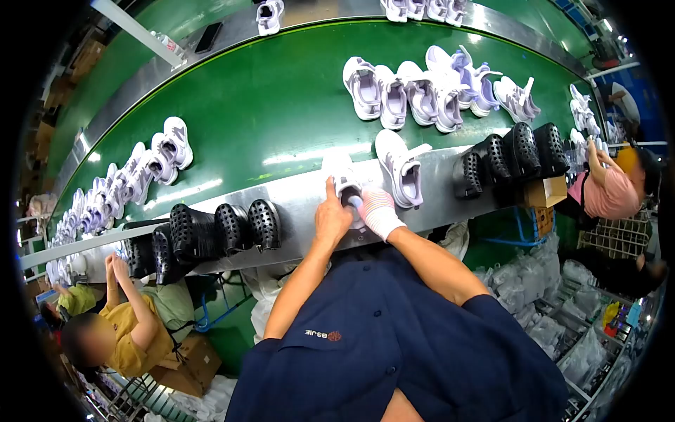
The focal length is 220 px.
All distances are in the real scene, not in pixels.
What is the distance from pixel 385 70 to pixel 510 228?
60.69 inches

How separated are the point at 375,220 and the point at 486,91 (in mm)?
637

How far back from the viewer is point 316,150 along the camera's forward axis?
609 mm

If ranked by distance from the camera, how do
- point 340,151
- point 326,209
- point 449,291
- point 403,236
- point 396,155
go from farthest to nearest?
point 340,151
point 396,155
point 326,209
point 403,236
point 449,291

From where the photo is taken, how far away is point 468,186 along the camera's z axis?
1.676ft

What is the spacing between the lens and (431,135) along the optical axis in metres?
0.628

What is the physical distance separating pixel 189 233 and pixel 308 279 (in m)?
0.287

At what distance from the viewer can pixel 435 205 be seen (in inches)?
24.30

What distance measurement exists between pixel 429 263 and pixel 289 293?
0.858ft

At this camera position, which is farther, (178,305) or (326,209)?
(178,305)

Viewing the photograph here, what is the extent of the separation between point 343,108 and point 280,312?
0.569m

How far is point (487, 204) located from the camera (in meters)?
0.630

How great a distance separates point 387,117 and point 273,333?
605mm

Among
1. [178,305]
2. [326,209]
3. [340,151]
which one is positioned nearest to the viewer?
[326,209]

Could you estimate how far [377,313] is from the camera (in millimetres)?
279

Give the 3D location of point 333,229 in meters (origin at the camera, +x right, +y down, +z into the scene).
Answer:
(-0.025, 0.034, 0.449)

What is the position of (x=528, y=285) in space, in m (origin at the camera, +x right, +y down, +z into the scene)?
(1.368, 0.539, 1.108)

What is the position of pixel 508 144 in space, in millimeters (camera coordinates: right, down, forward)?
(453, -191, 450)

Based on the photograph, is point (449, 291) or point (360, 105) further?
point (360, 105)

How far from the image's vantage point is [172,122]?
0.521 m

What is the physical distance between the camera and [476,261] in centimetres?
149.3

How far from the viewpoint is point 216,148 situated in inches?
23.73

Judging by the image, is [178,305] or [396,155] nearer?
[396,155]
